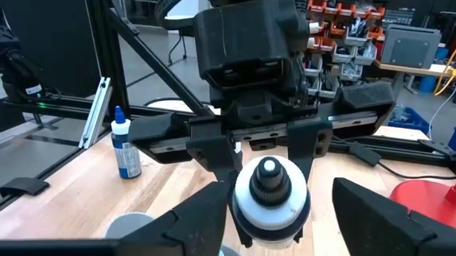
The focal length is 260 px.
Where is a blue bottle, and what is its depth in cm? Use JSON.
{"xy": [126, 151], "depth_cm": 39.0}
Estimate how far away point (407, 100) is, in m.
3.361
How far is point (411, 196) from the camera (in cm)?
38.9
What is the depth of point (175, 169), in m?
0.446
